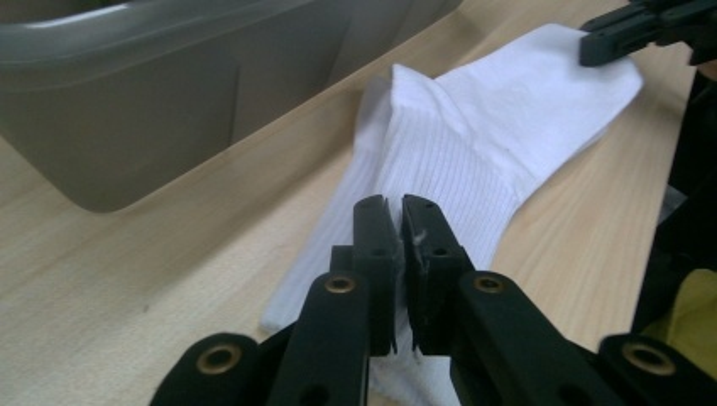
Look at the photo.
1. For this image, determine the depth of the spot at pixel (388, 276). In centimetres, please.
7.7 centimetres
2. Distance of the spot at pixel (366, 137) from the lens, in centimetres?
18.5 centimetres
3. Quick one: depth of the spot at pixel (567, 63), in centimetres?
24.5 centimetres
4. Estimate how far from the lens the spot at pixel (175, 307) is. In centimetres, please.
12.3 centimetres
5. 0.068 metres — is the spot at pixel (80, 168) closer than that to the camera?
no
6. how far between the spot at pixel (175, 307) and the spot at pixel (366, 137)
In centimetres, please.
11.3 centimetres
